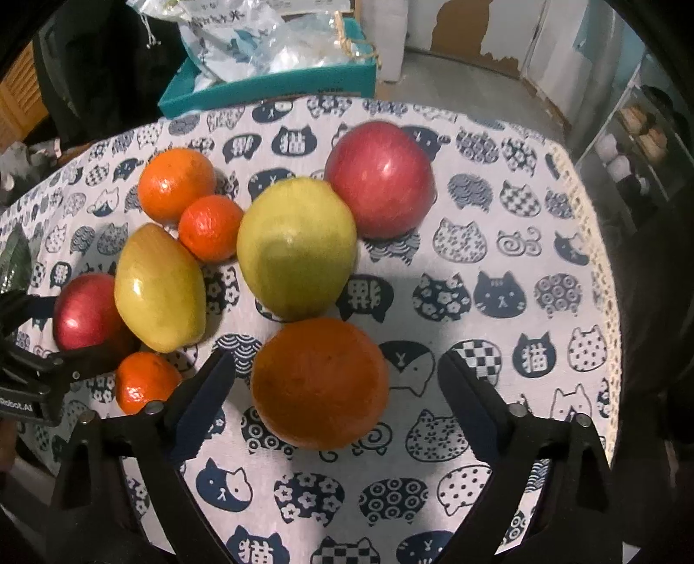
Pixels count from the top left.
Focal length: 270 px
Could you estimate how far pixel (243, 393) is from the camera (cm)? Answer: 15.1 cm
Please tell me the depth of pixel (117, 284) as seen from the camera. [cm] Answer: 11.8 cm
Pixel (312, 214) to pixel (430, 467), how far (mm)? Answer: 161 mm
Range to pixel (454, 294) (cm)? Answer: 16.8 cm
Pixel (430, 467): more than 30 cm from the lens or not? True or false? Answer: false
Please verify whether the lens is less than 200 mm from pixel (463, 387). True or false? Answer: true
